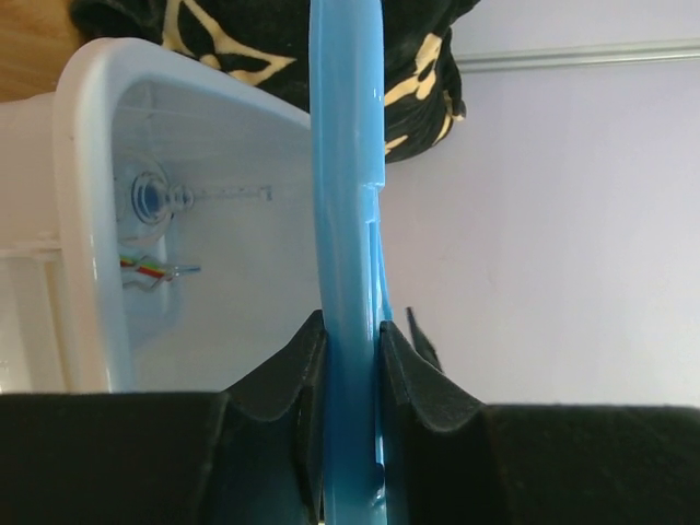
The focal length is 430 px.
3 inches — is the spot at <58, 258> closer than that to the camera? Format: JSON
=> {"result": false}
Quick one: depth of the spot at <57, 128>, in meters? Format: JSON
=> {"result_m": 0.129}
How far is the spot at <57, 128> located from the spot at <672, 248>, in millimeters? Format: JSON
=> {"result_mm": 1021}
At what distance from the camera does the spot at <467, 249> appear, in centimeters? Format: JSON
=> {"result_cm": 93.4}
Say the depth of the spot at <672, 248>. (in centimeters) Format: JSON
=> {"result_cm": 84.7}
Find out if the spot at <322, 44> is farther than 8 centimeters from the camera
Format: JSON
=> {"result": true}
